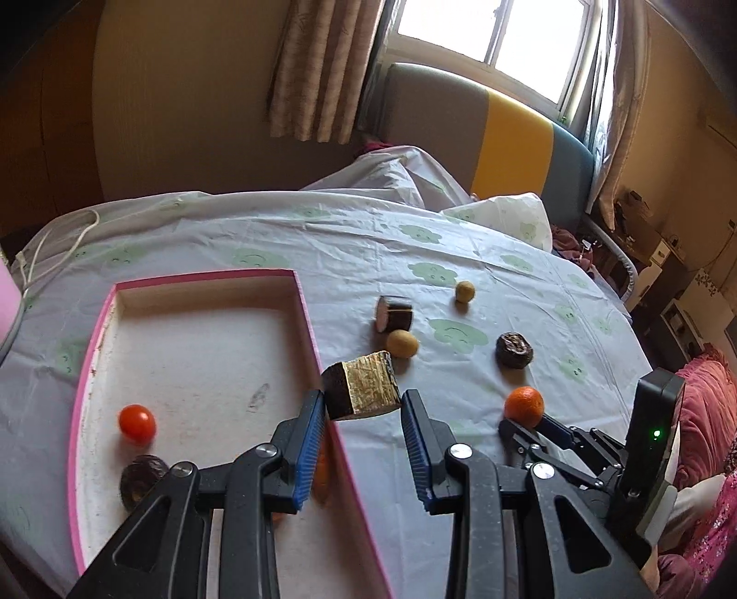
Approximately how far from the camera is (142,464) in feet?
0.364

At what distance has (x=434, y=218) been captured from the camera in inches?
18.25

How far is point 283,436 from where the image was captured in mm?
86

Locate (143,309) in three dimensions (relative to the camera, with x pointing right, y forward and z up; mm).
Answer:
(-212, 214, 12)

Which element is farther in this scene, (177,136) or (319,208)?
(177,136)

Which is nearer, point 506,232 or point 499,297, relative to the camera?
point 499,297

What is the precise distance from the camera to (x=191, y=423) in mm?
165

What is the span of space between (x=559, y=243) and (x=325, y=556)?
1.369m

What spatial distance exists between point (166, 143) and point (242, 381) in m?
1.364

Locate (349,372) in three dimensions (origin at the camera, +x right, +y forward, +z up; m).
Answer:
(-0.005, 0.116, -0.021)

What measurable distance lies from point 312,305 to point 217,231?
0.171m

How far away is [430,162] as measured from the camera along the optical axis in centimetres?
68.8

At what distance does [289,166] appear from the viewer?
1.040m

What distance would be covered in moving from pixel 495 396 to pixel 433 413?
71mm

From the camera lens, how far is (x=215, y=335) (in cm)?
22.0

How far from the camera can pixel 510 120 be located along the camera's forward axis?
800 millimetres
